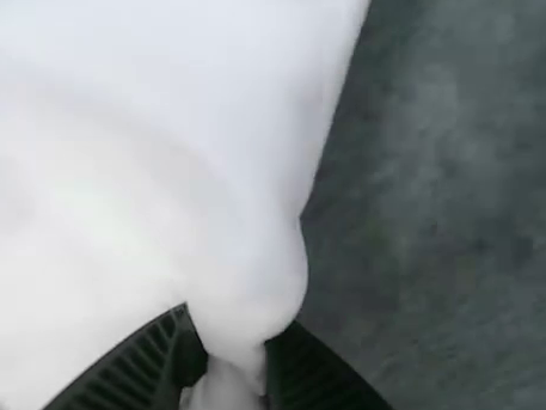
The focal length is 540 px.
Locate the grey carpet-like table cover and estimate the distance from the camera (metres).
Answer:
[485,169], 0.165 metres

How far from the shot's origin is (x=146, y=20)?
0.125 meters

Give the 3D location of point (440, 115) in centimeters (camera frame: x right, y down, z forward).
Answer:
(4.8, -2.5, 15.6)

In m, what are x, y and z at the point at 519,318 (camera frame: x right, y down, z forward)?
(0.083, 0.038, 0.184)

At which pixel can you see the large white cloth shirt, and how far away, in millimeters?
[102, 145], 130 millimeters

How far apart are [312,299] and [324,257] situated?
0.015m

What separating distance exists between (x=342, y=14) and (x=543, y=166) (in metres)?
0.083

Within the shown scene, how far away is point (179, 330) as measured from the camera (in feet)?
0.374

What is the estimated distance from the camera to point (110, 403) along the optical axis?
0.091m

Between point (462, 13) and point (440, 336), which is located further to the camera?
point (440, 336)

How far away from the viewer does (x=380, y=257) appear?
0.554 ft

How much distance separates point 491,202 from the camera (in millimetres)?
169

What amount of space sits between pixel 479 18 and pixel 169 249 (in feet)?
0.335

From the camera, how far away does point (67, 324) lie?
0.137 metres

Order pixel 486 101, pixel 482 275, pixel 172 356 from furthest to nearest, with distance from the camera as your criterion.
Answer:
pixel 482 275 > pixel 486 101 > pixel 172 356

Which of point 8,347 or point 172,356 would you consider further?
point 8,347

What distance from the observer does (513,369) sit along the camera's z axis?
0.189 metres

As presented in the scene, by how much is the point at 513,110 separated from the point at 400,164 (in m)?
0.035

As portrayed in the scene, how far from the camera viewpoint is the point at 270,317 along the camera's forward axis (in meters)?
0.115
